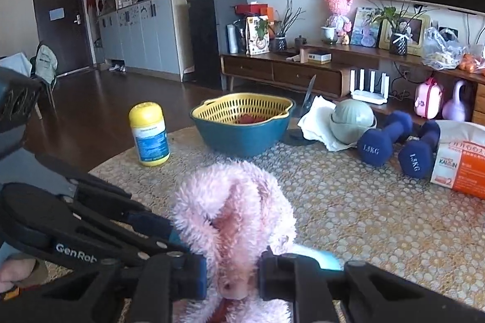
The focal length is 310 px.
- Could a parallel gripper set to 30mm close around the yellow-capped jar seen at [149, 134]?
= No.
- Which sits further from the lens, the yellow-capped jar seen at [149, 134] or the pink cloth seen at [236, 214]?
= yellow-capped jar
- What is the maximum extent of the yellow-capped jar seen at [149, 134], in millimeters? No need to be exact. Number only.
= 120
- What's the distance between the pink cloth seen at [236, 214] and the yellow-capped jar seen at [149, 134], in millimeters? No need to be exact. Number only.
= 460
